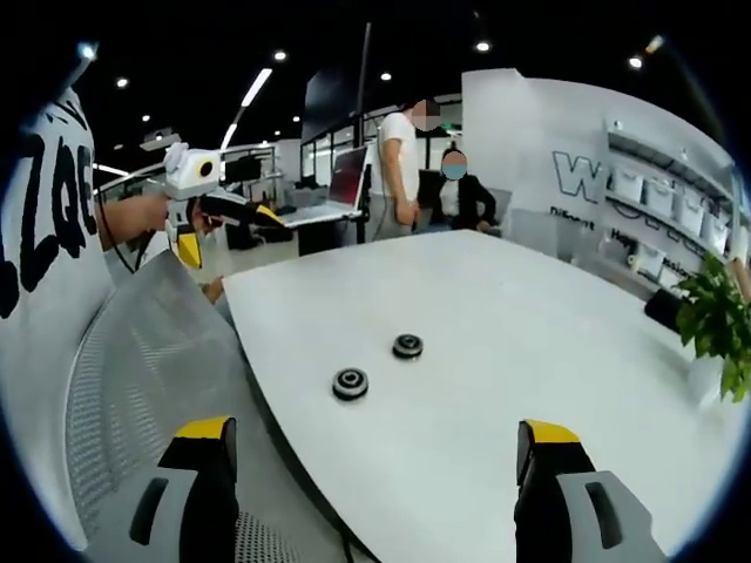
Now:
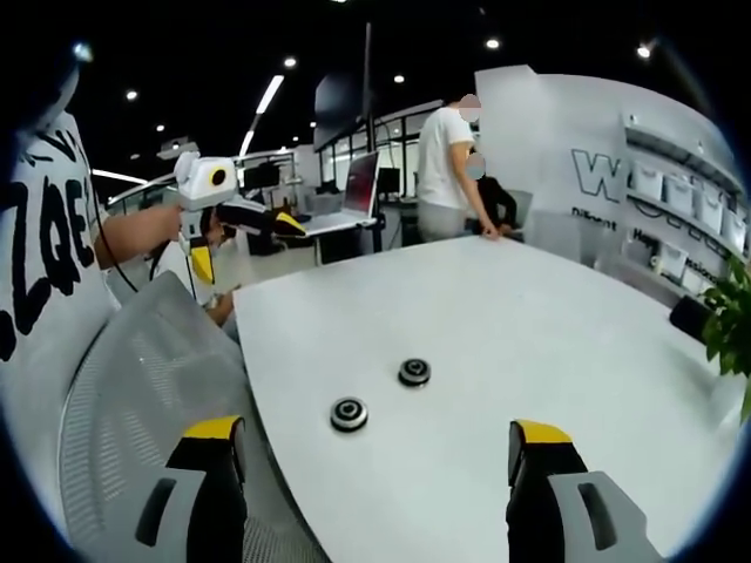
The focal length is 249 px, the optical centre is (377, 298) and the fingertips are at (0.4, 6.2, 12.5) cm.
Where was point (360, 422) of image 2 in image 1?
[362, 391]
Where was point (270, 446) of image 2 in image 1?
[271, 414]
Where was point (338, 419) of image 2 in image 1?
[340, 387]
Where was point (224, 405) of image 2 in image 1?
[222, 380]
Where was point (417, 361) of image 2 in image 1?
[410, 337]
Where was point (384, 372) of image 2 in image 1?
[379, 347]
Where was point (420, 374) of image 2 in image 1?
[413, 348]
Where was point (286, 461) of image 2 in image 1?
[291, 429]
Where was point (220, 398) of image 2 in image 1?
[217, 374]
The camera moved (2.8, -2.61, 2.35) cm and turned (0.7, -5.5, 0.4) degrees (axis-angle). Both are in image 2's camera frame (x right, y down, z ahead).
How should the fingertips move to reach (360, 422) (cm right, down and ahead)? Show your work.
Same point in image 1: (362, 391)
Lens distortion: too large to triangulate
Depth by eye ~ 24.5 cm
Right of the camera ~ -1.8 cm
Down from the camera ~ 13.4 cm
From the fingertips = (right, down, depth) - fingertips = (-1.8, 13.4, 24.5) - (0.4, 6.2, 12.5) = (-2.2, 7.2, 12.0) cm
If I closed now, would that point be between the fingertips? no
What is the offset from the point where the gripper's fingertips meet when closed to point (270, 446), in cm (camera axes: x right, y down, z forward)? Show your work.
Same point in image 1: (271, 414)
Lens distortion: too large to triangulate
Depth by eye ~ 23.1 cm
Right of the camera ~ -12.3 cm
Down from the camera ~ 16.9 cm
From the fingertips = (right, down, depth) - fingertips = (-12.3, 16.9, 23.1) - (0.4, 6.2, 12.5) = (-12.7, 10.7, 10.6) cm
If I closed now, would that point be between the fingertips? no
